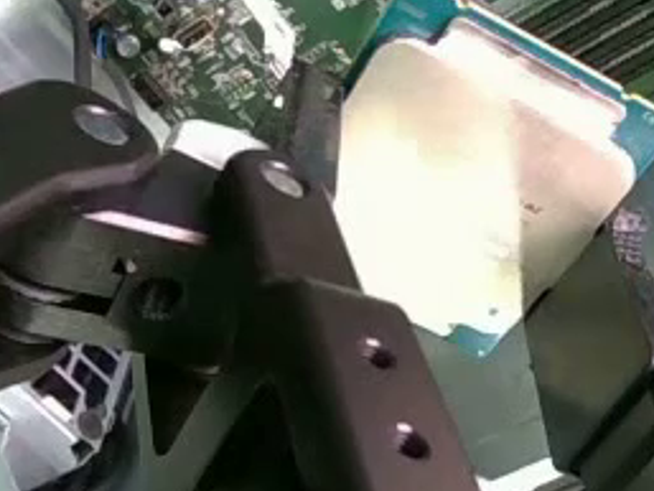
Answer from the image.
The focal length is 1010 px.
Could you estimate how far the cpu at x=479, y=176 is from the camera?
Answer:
5.7 in or so.
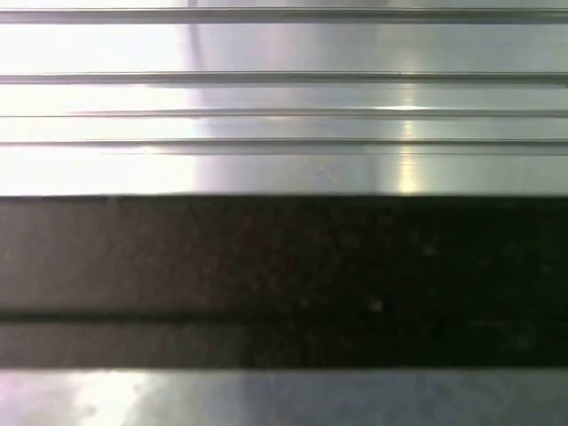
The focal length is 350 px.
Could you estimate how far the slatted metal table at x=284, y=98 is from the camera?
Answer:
7.8 in or so.
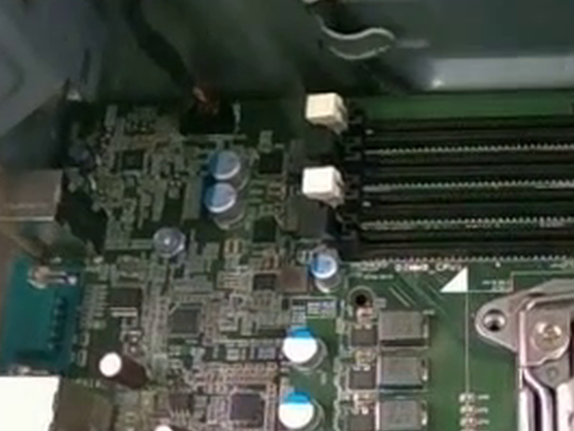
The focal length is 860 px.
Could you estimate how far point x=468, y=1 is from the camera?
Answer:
7.7 in or so.
